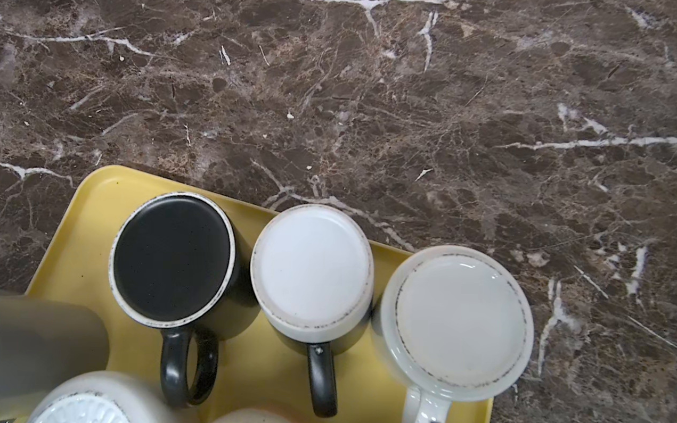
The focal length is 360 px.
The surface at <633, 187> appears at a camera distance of 13 inches.
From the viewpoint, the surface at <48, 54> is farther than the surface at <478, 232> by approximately 3 inches.
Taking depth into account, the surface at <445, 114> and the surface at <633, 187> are 6 inches apart.
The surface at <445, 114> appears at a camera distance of 14 inches.
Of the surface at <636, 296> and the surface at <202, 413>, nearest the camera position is the surface at <202, 413>.
